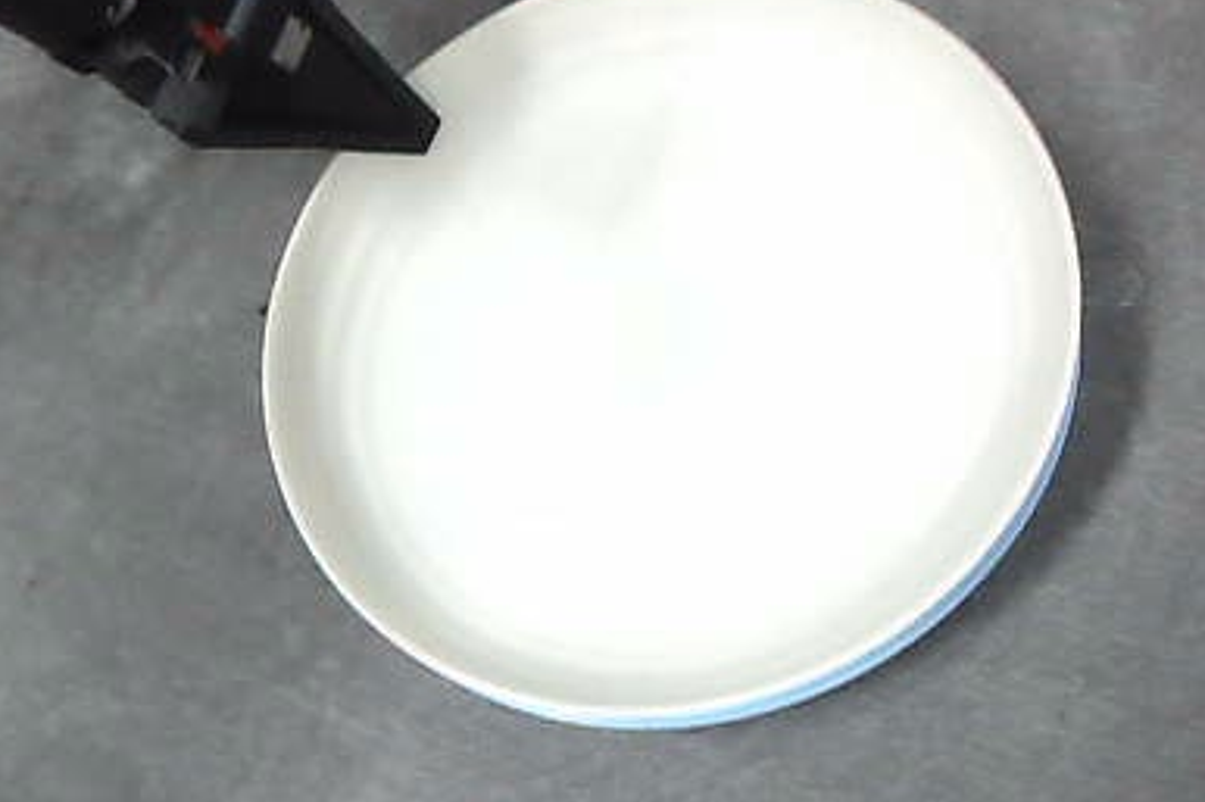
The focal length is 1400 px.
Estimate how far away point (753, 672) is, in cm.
33.6
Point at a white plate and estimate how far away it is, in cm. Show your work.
Position in the image: (669, 385)
Edges: (266, 343), (1075, 343)
Size in the image = 1075 − 266 = 809 px
True size ≈ 21.0 cm
Distance from the camera = focal length × true size ÷ size in the image = 1400 × 21.0 ÷ 809 = 36.3 cm
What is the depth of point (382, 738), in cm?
37.4
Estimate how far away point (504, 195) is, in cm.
40.7
